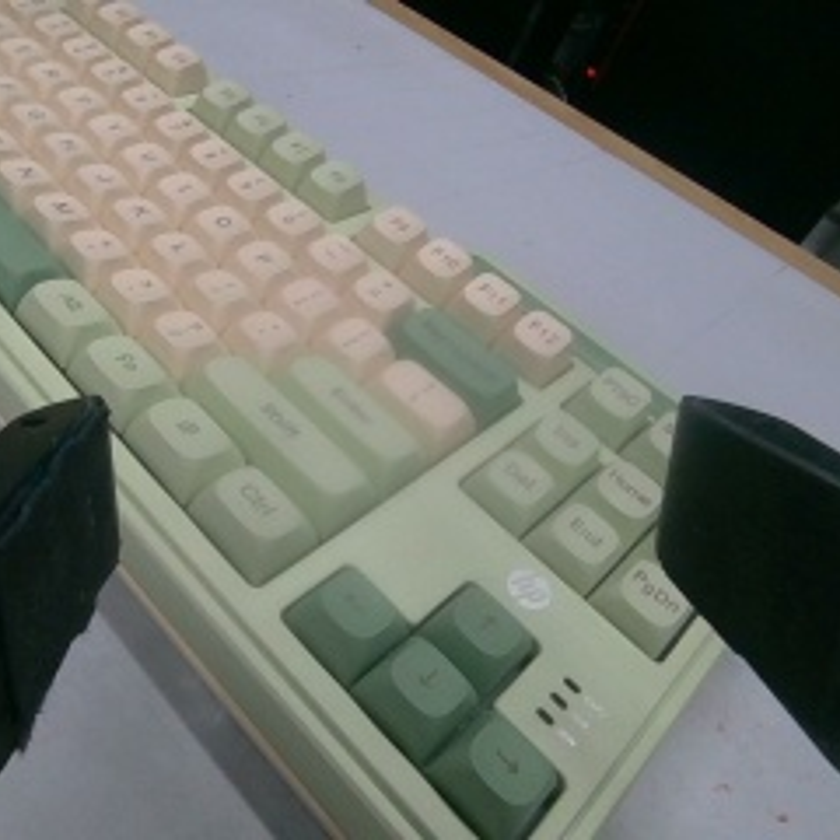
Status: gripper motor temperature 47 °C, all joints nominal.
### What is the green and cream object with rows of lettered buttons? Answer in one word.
Keyboard

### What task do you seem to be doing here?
Reaching toward a keyboard

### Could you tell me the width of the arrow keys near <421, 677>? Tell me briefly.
Around 1.7 centimetres across.

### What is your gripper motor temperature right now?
47 °C

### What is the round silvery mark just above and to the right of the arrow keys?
It is an HP logo.

